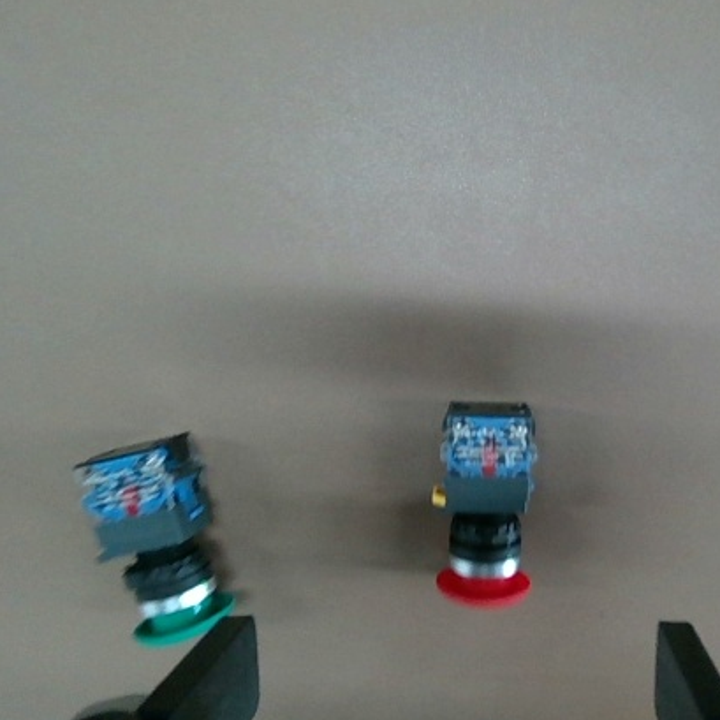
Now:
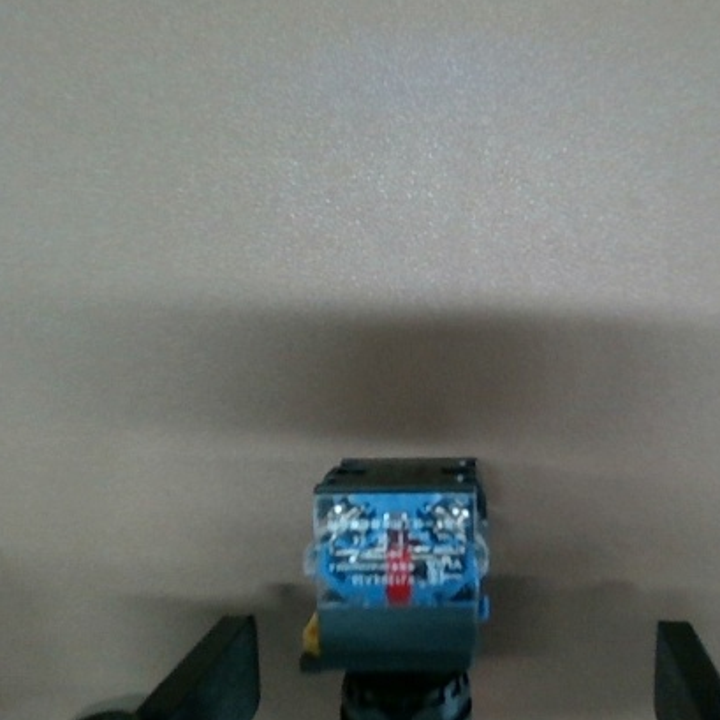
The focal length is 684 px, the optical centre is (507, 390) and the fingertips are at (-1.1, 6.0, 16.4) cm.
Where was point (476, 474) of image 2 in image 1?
[528, 411]
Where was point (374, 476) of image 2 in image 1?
[475, 408]
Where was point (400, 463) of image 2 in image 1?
[486, 404]
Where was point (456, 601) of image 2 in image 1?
[518, 476]
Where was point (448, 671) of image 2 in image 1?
[510, 514]
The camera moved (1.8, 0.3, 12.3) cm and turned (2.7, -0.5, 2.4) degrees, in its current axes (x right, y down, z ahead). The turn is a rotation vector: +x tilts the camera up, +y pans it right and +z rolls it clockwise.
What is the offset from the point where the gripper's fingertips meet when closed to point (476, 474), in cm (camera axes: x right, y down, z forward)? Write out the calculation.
Same point in image 1: (528, 411)
Lens distortion: small
With the camera's turn undone = (528, 411) rotated by (-2.7, 0.5, -2.4) degrees = (536, 442)
Parallax in x = 536 − 476 = 60 px
Pixels from centre = 536 − 507 = 29 px
Depth = (focal length × move right − pixels from centre × move ahead) ÷ parallax = (684 × 1.8 − 29 × 12.3) ÷ 60 = (1231.2 − 356.7) ÷ 60 = 874.5 ÷ 60 = 14.6 cm
Right of the camera = (x − centre x) × depth ÷ focal length = (476 − 507) × 14.6 ÷ 684 = -0.7 cm
Down from the camera = (y − centre y) × depth ÷ focal length = (474 − 390) × 14.6 ÷ 684 = 1.8 cm
Offset = (right, down, depth) − fingertips = (-0.7, 1.8, 14.6) − (-1.1, 6.0, 16.4) = (0.4, -4.2, -1.8) cm
Between the fingers? no
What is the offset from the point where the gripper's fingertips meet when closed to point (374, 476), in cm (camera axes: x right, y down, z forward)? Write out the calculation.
Same point in image 1: (475, 408)
Lens distortion: small
With the camera's turn undone = (475, 408) rotated by (-2.7, 0.5, -2.4) degrees = (482, 442)
Parallax in x = 482 − 374 = 108 px
Pixels from centre = 482 − 507 = -25 px
Depth = (focal length × move right − pixels from centre × move ahead) ÷ parallax = (684 × 1.8 − (-25) × 12.3) ÷ 108 = (1231.2 − (-307.5)) ÷ 108 = 1538.7 ÷ 108 = 14.2 cm
Right of the camera = (x − centre x) × depth ÷ focal length = (374 − 507) × 14.2 ÷ 684 = -2.8 cm
Down from the camera = (y − centre y) × depth ÷ focal length = (476 − 390) × 14.2 ÷ 684 = 1.8 cm
Offset = (right, down, depth) − fingertips = (-2.8, 1.8, 14.2) − (-1.1, 6.0, 16.4) = (-1.7, -4.2, -2.2) cm
Between the fingers? no
